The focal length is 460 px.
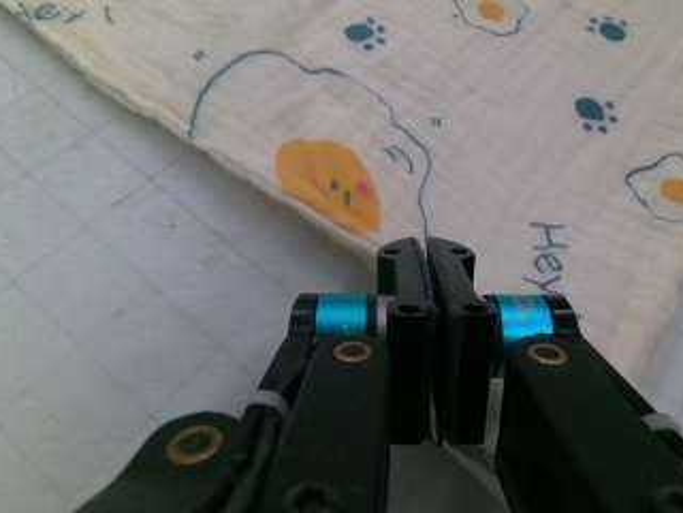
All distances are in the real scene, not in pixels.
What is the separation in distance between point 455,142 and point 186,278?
0.09 meters

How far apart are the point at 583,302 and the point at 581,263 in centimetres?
1.2

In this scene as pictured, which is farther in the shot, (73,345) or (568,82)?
(568,82)

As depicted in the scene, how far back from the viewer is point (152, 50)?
15.0cm

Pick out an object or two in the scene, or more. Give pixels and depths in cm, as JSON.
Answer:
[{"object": "cloth", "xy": [521, 129], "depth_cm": 14.6}]

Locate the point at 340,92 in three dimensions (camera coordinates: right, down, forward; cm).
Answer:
(0.0, -5.2, 14.7)

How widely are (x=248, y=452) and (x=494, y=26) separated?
0.560 feet

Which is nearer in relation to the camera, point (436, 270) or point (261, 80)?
point (436, 270)

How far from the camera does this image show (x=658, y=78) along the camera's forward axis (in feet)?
0.54

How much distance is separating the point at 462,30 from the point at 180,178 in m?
0.11

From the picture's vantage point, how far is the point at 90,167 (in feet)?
0.42

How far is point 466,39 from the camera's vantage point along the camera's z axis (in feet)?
0.54

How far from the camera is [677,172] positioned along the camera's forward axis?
143 millimetres

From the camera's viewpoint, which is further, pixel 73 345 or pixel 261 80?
pixel 261 80

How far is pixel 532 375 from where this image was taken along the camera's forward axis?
0.211 ft

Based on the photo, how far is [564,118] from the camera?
15.0 centimetres

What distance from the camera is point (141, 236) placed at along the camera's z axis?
0.392 ft

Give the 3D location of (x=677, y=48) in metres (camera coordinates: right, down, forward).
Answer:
(0.133, -0.083, 0.173)
